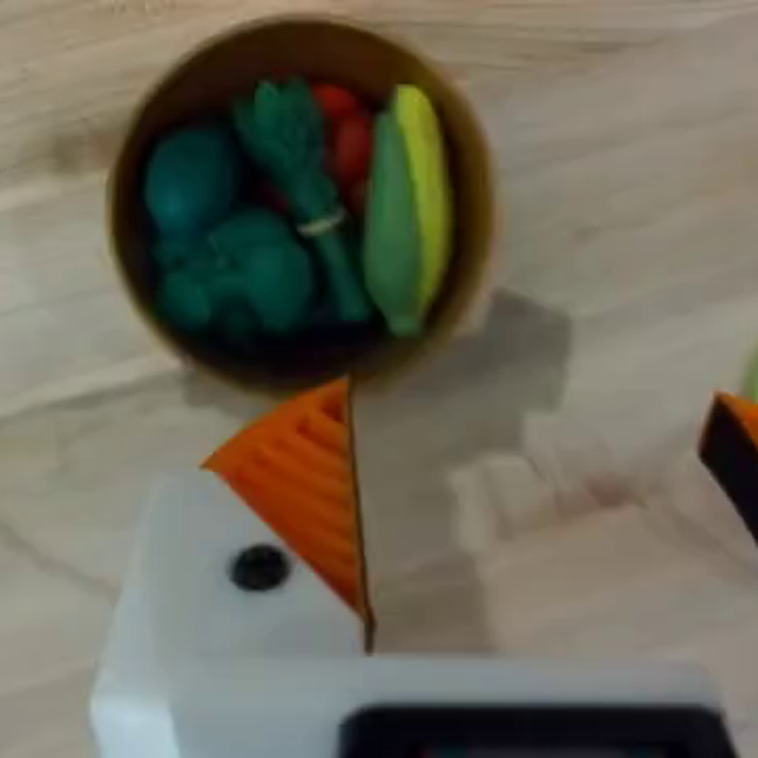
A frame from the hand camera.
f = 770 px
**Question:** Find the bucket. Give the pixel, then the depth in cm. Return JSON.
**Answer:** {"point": [474, 156], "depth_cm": 29.5}

